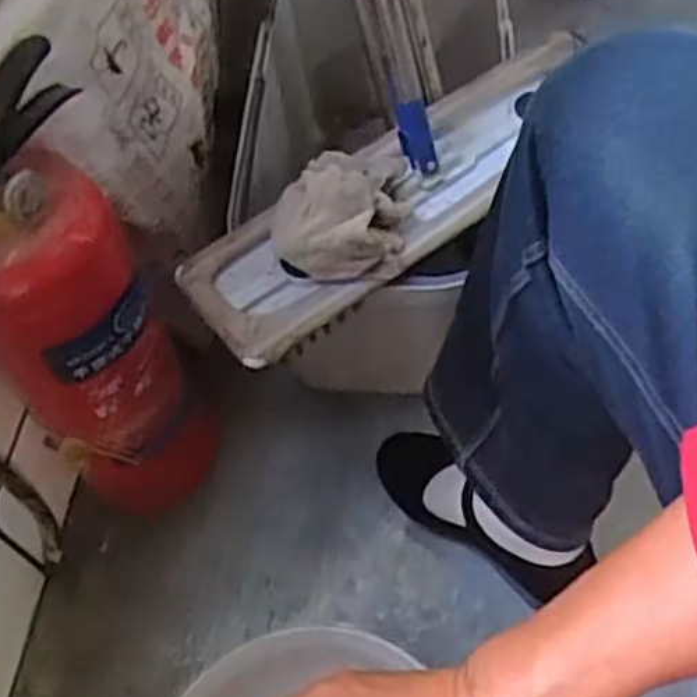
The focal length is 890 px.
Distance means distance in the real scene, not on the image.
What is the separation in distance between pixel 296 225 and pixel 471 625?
431 millimetres

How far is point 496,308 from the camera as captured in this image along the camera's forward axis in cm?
56.6

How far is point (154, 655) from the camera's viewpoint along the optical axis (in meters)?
0.859

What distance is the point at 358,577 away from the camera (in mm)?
877

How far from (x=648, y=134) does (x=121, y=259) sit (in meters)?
0.392

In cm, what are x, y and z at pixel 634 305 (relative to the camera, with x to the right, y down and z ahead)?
(14.6, -2.2, 44.7)

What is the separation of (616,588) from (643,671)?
0.035m

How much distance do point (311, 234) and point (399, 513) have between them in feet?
1.125

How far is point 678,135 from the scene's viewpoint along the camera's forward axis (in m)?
0.421

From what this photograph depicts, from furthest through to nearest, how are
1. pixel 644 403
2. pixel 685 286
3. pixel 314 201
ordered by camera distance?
pixel 314 201, pixel 644 403, pixel 685 286

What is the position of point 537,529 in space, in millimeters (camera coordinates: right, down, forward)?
(155, 147, 730)

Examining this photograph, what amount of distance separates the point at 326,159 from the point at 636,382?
334mm

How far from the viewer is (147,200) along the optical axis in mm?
766

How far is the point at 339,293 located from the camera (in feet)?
2.317

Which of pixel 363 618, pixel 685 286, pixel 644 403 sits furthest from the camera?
pixel 363 618

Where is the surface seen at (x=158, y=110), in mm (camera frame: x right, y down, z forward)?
(-163, -204, 759)

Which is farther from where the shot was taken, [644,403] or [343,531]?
[343,531]

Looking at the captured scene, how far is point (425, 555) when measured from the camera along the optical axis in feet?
2.896

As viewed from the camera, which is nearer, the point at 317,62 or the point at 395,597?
the point at 395,597

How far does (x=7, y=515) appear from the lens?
2.687ft

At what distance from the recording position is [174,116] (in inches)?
30.88

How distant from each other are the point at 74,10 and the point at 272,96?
31.0cm

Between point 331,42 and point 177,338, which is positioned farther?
point 331,42
